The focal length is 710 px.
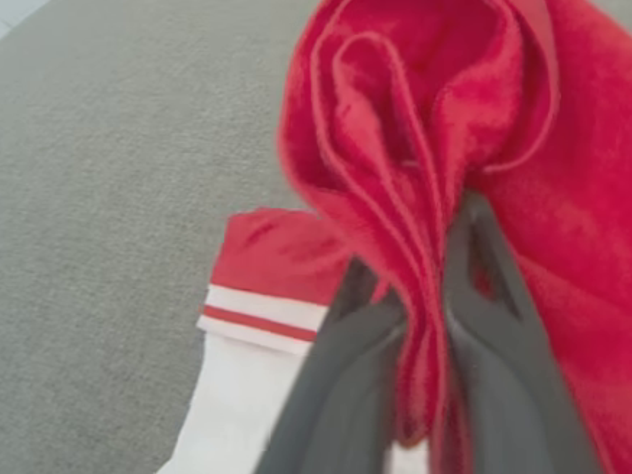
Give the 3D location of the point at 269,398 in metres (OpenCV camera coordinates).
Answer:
(-0.014, 0.050, 0.230)

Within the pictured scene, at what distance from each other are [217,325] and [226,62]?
195mm

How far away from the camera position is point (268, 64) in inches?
15.09

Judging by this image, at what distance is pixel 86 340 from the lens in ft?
0.982

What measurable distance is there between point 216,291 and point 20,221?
0.159 m

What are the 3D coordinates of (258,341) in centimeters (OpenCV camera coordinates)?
(-1.9, 3.5, 24.6)

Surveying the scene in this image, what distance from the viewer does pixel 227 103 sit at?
0.371 m

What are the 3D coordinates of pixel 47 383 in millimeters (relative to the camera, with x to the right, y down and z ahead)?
(-100, 55, 295)

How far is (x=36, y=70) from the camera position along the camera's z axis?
54.1 cm

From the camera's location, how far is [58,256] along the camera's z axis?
0.346 metres

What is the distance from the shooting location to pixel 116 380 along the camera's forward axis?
0.911 feet

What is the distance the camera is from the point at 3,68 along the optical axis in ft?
1.911

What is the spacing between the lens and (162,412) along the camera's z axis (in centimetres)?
25.7

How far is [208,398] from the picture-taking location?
0.805 ft
